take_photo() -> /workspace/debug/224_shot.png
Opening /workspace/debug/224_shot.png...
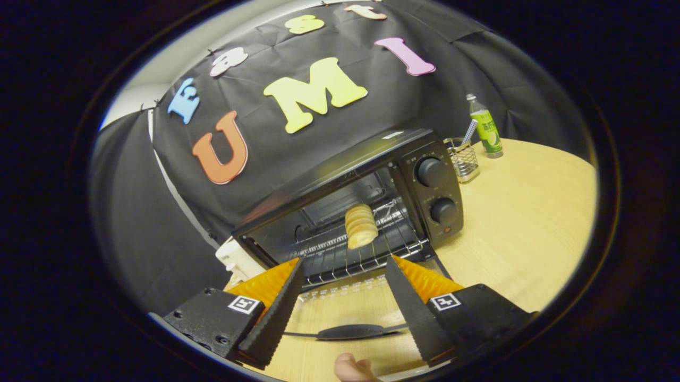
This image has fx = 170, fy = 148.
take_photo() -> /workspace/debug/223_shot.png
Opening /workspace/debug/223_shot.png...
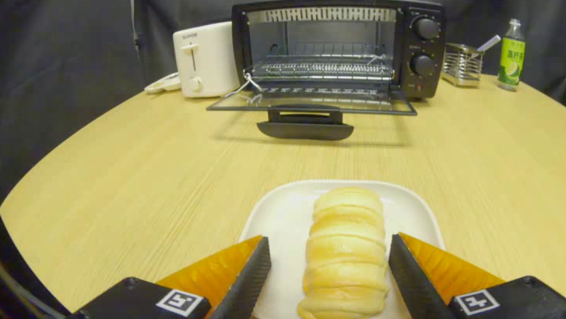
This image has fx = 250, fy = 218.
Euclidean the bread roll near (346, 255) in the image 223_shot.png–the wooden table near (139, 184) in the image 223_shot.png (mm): 230
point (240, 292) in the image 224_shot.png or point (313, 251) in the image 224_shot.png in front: point (240, 292) in the image 224_shot.png
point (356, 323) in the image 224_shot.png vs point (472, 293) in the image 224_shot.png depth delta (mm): 112
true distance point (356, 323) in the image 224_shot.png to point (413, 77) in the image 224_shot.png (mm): 812
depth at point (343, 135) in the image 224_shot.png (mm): 549
